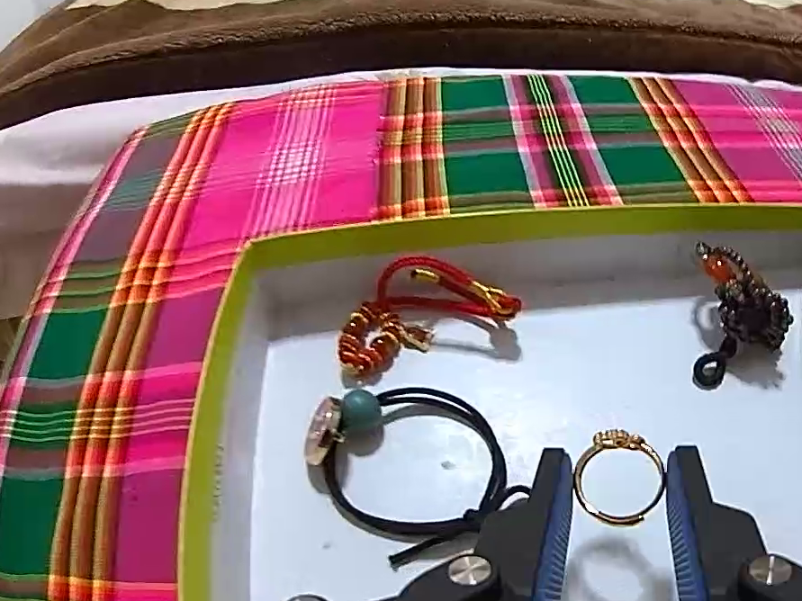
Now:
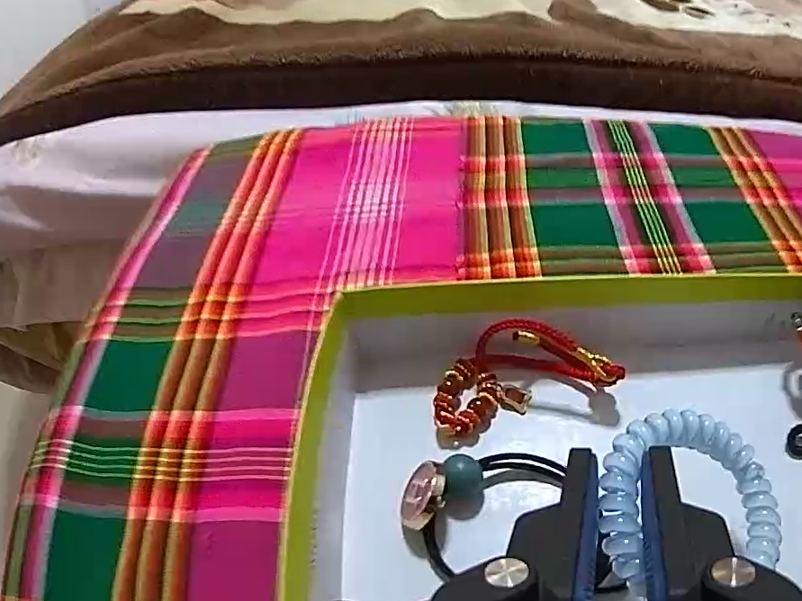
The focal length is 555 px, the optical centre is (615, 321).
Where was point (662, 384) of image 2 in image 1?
[564, 318]
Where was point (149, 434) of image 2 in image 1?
[85, 396]
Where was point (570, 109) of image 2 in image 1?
[497, 70]
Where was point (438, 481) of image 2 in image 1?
[334, 415]
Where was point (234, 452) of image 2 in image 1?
[158, 406]
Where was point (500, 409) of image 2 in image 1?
[402, 348]
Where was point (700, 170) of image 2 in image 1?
[618, 117]
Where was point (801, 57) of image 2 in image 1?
[739, 14]
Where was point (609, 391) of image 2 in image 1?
[510, 326]
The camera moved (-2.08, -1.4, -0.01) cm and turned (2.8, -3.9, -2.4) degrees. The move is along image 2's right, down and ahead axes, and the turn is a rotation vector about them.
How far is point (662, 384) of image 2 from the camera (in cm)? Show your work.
In image 1: (564, 318)
Lens distortion: small
Corrected for the turn = (564, 318) rotated by (-2.8, 3.9, 2.4) degrees = (601, 344)
Disparity in x = 601 - 662 = -61 px
Pixels from centre = 601 - 615 = -14 px
Depth = (focal length · move right - pixels from centre · move ahead) / disparity = (555 · (-2.08) - (-14) · (-0.01)) / (-61) = (-1154.4 - 0.14) / (-61) = -1154.54 / (-61) = 18.9 cm
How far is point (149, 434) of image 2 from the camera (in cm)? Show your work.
In image 1: (85, 396)
Lens distortion: too large to triangulate
Depth ≈ 14.1 cm
